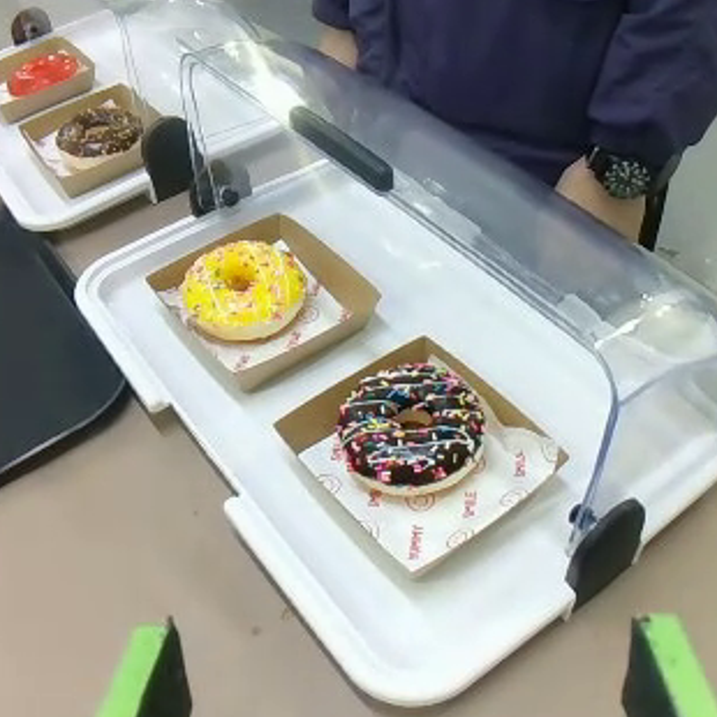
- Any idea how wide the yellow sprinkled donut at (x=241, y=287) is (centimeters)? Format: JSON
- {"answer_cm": 9.5}
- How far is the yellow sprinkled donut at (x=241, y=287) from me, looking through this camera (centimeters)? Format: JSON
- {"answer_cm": 63.6}
